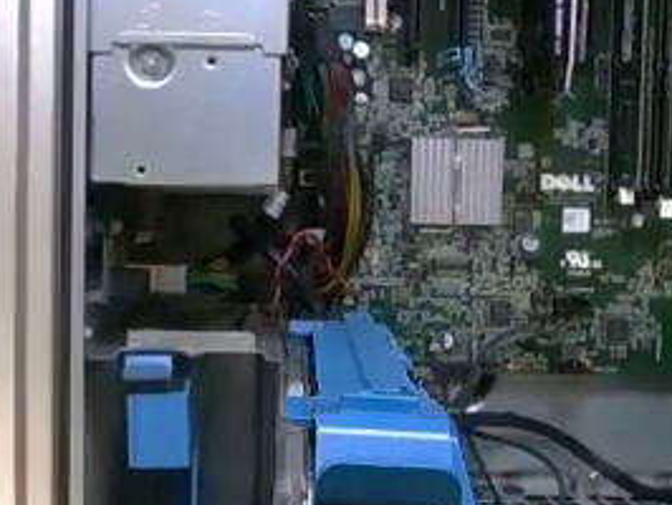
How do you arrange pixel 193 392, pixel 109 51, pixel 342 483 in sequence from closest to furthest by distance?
1. pixel 342 483
2. pixel 109 51
3. pixel 193 392

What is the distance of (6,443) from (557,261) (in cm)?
29.1

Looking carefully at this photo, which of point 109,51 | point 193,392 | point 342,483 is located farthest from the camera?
point 193,392

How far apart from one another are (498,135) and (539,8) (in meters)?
0.072

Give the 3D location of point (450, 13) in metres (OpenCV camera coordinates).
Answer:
(0.054, -0.114, 0.484)

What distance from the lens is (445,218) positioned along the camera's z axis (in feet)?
1.579

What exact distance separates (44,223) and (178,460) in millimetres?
197

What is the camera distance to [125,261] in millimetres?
376

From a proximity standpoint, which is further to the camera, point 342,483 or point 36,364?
point 36,364

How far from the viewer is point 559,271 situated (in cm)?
49.3

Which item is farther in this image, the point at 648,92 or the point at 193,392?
the point at 648,92

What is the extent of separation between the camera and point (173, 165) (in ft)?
1.095

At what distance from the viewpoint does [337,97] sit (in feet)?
1.349

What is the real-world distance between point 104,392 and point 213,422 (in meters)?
0.049

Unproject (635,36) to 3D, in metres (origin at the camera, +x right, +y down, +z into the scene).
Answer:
(0.142, -0.103, 0.486)

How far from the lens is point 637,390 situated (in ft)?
1.673

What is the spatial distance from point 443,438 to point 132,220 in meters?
0.265

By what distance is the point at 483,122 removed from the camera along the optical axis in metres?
0.486

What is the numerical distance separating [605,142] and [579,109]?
0.020 metres

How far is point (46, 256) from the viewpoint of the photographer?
1.627ft

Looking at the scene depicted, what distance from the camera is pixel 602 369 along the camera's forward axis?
1.630ft

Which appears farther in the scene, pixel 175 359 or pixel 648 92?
pixel 648 92

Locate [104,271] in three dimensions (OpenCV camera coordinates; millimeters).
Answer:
(-83, 7, 354)
